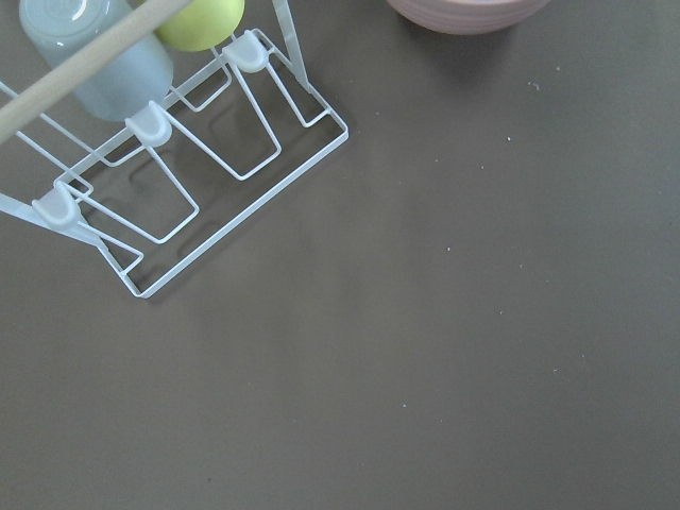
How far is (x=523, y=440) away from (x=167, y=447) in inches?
11.09

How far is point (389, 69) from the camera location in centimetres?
44.1

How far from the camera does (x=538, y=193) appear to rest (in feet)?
1.362

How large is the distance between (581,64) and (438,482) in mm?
373

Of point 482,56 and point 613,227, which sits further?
point 482,56

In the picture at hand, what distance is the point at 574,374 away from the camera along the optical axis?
15.35 inches

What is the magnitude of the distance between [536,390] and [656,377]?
0.094 meters

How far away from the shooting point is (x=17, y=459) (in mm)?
402

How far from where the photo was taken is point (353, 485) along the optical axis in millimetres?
385

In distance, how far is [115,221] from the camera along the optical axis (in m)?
0.430

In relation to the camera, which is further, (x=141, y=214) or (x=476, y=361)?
(x=141, y=214)

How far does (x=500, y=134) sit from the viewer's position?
426 mm

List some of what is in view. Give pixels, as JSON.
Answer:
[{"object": "wire rack", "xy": [182, 158]}]

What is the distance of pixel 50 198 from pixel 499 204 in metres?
0.327

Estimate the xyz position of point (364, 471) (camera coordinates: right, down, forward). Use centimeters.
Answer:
(1.9, 16.7, 38.6)

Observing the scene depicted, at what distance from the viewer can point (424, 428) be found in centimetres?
38.9

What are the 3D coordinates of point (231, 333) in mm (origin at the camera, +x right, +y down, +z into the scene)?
(-91, 62, 409)
